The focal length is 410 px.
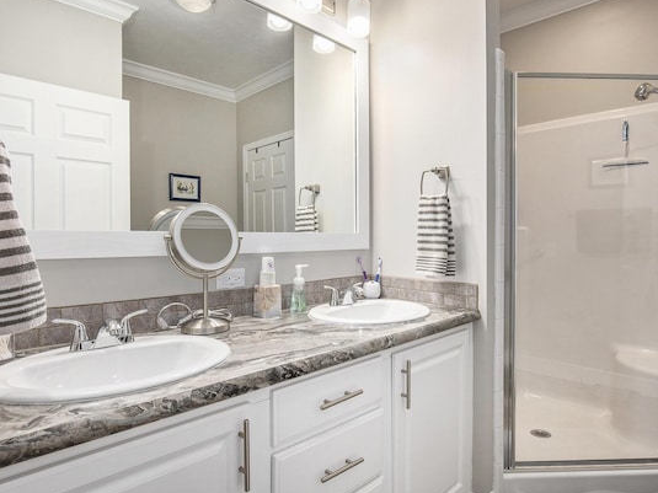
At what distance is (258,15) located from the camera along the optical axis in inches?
65.1

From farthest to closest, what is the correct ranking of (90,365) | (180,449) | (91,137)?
1. (91,137)
2. (90,365)
3. (180,449)

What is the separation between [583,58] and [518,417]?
2.19 meters

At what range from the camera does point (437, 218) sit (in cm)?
165

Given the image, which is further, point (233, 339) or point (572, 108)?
point (572, 108)

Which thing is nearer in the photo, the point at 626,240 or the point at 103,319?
the point at 103,319

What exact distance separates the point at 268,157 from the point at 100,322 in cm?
85

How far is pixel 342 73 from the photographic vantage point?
1.98 meters

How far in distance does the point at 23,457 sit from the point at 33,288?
304 millimetres

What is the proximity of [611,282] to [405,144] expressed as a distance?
133cm

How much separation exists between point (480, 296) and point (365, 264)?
602 mm

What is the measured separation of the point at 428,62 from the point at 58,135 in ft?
4.76

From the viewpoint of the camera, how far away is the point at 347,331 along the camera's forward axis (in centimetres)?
133

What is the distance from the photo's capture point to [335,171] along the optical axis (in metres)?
1.95

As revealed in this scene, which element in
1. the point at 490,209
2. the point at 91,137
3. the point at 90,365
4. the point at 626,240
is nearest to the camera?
the point at 90,365

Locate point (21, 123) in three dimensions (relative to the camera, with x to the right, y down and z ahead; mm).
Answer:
(-828, -332, 1137)

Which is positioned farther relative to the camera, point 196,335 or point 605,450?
point 605,450

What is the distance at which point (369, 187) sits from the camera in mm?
2054

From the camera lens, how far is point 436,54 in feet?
5.84

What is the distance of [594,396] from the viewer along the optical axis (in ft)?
6.76

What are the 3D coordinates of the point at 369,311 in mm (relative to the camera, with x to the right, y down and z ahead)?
(181, 286, 1795)

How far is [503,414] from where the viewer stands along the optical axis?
172 centimetres

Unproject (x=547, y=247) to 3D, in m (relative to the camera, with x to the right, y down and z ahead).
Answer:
(1.19, 0.01, 2.18)
